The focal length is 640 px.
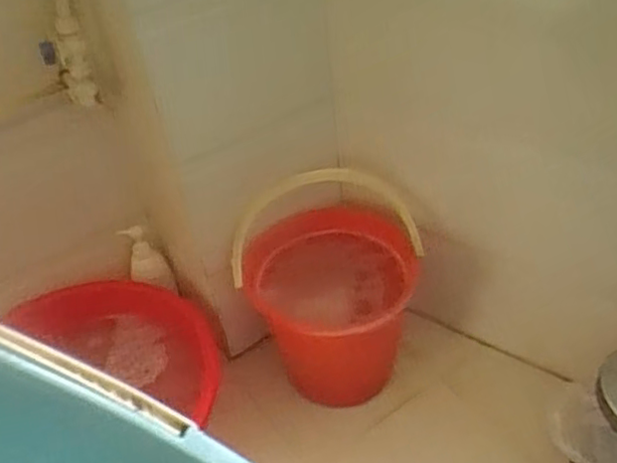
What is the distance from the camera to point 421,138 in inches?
43.81

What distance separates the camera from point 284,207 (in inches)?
44.95

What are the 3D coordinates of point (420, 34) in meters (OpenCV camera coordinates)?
(0.176, -0.309, 0.997)

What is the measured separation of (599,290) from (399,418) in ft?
1.397

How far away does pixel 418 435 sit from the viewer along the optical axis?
1.108m

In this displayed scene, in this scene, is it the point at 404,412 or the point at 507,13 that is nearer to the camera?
the point at 507,13

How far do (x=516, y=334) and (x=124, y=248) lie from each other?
0.765 meters

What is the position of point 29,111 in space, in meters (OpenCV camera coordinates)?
(-0.454, -0.195, 1.035)

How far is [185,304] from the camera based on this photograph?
48.11 inches

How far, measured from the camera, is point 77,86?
1012 mm

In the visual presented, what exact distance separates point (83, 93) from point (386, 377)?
2.315 ft

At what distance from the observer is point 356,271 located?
1.095m

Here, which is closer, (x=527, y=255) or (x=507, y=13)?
(x=507, y=13)

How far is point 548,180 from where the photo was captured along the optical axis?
112.5 cm

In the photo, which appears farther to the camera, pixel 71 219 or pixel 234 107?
pixel 71 219

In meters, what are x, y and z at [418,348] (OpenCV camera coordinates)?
(0.211, 0.223, 1.218)

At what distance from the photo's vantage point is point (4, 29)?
956 millimetres

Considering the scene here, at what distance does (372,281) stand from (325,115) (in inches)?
11.51

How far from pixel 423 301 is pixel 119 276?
0.598 m

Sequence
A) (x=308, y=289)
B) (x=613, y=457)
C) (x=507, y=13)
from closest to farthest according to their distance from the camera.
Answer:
(x=613, y=457)
(x=507, y=13)
(x=308, y=289)

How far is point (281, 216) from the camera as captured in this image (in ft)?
3.785

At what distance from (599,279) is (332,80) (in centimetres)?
59.5

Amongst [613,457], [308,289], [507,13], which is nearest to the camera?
[613,457]
